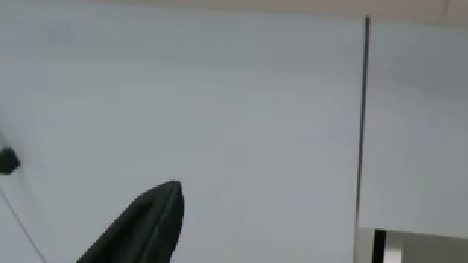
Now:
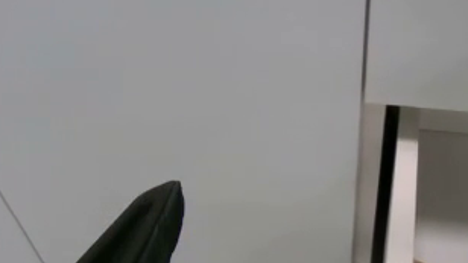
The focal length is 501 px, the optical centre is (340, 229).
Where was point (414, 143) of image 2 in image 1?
[398, 252]
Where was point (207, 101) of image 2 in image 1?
[231, 222]
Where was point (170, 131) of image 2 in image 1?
[200, 240]
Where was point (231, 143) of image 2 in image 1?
[250, 250]
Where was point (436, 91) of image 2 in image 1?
[415, 222]
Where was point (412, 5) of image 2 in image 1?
[394, 168]
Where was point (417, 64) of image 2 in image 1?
[399, 205]
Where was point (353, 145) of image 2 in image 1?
[348, 255]
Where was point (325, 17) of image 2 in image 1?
[327, 173]
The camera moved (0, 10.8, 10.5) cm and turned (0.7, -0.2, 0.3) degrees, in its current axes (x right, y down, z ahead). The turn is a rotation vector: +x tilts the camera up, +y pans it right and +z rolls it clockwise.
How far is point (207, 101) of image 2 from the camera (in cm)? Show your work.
Same point in image 1: (231, 222)
Lens distortion: small
Corrected for the turn = (231, 222) rotated by (-0.7, 0.2, -0.3) degrees = (233, 229)
Disparity in y = 229 - 101 = 128 px
Pixels from centre = 229 - 229 = 0 px
Depth = (focal length · move down - pixels from centre · move ahead) / disparity = (501 · 10.8 - 0 · 10.5) / 128 = (5410.8 - 0) / 128 = 5410.8 / 128 = 42.3 cm
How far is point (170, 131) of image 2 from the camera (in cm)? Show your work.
Same point in image 1: (200, 240)
Lens distortion: small
Corrected for the turn = (200, 240) rotated by (-0.7, 0.2, -0.3) degrees = (202, 247)
Disparity in y = 247 - 131 = 116 px
Pixels from centre = 247 - 229 = 18 px
Depth = (focal length · move down - pixels from centre · move ahead) / disparity = (501 · 10.8 - 18 · 10.5) / 116 = (5410.8 - 189) / 116 = 5221.8 / 116 = 45.0 cm
